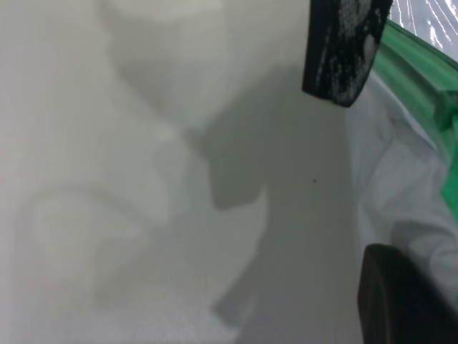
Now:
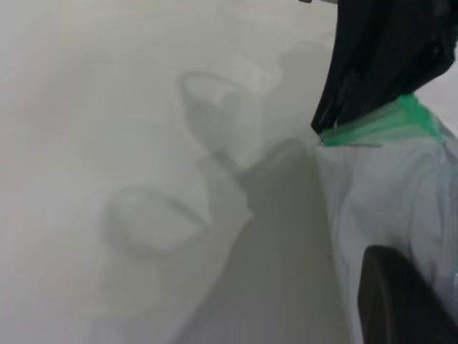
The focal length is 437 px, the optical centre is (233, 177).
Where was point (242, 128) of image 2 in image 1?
[179, 11]
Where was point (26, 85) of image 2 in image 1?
out of view
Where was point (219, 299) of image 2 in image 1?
[166, 262]
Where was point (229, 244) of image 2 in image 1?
[174, 185]
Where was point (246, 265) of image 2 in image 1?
[199, 210]
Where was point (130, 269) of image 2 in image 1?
[41, 245]
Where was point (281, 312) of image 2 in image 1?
[249, 264]
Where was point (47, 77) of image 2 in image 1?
out of view
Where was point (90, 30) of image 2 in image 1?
out of view
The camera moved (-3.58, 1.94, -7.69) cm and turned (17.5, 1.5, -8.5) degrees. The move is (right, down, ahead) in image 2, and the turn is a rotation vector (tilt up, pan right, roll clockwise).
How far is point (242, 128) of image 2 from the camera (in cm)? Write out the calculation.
Match in image 1: (179, 11)
Lens distortion: small
Without the rotation = (179, 11) rotated by (-17.5, -1.5, 8.5) degrees = (185, 145)
Disparity in x = 185 - 242 = -57 px
Pixels from centre = 185 - 233 = -48 px
Depth = (focal length * move right - pixels from centre * move ahead) / disparity = (437 * (-3.58) - (-48) * (-7.69)) / (-57) = (-1564.46 - 369.12) / (-57) = -1933.58 / (-57) = 33.9 cm
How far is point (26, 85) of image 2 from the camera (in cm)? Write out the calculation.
Match in image 1: out of view, so can't triangulate
Estimated depth: about 30.1 cm
